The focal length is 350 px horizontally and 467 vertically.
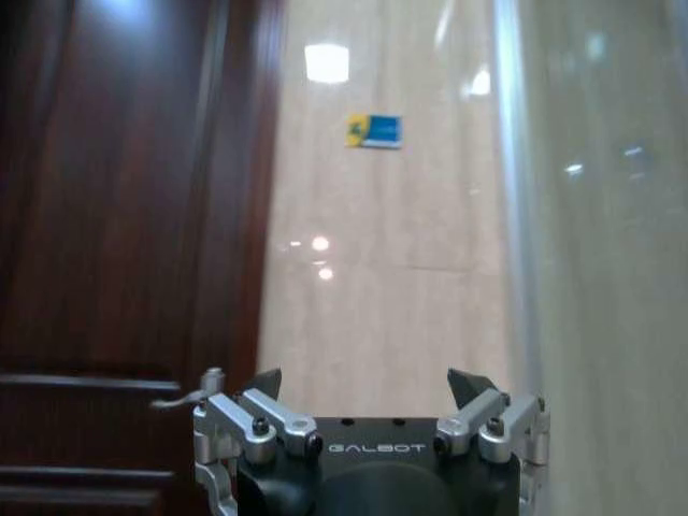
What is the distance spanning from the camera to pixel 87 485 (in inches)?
28.17

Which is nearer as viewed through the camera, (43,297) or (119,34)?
(43,297)

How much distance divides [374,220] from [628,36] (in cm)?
77.4

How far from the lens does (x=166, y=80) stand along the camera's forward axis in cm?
93.0

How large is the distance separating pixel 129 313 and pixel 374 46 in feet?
2.472

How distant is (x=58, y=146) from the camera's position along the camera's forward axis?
2.914ft

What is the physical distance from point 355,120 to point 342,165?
9.2cm

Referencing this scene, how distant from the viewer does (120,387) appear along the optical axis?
76.0 cm

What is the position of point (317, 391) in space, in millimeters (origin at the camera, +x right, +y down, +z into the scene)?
(-57, 189, 678)

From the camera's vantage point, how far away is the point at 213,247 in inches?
33.03

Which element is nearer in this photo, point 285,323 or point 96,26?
point 285,323

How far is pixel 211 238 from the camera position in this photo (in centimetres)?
84.4

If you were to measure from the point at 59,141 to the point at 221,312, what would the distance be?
1.831 feet

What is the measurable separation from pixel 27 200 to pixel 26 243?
0.281 ft

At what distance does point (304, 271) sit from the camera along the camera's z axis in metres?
0.735

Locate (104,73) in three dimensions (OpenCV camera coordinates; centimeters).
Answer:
(-65.2, -38.1, 93.3)

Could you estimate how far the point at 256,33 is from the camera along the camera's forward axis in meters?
0.967

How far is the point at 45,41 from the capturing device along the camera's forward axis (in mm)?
953

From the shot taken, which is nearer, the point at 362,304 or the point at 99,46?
the point at 362,304

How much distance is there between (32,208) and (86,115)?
21.6cm

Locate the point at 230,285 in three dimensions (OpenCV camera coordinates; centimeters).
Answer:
(-27.4, 4.0, 82.0)
